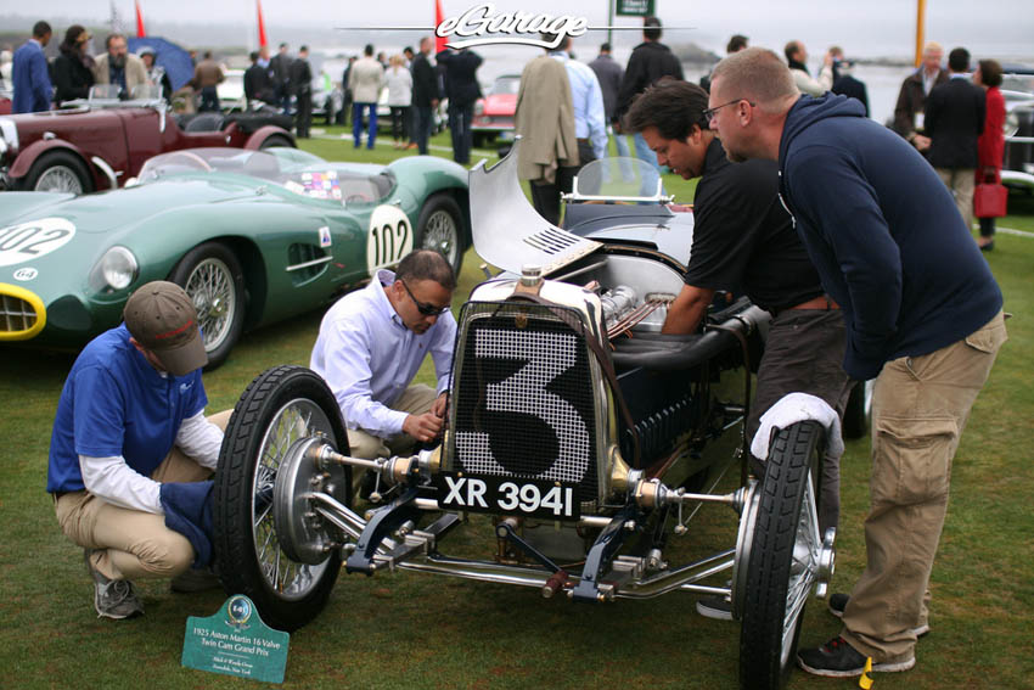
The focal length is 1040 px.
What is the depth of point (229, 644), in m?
3.018
